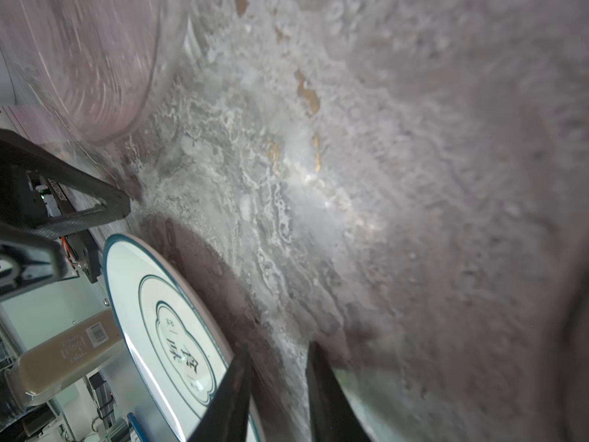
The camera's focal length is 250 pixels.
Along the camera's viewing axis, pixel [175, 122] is 0.105 m out.
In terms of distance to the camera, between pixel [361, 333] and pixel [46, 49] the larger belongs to pixel [46, 49].
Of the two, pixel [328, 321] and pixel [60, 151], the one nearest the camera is pixel [328, 321].
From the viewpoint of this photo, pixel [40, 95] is 0.218 m away.
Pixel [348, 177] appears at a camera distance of 0.068 m.
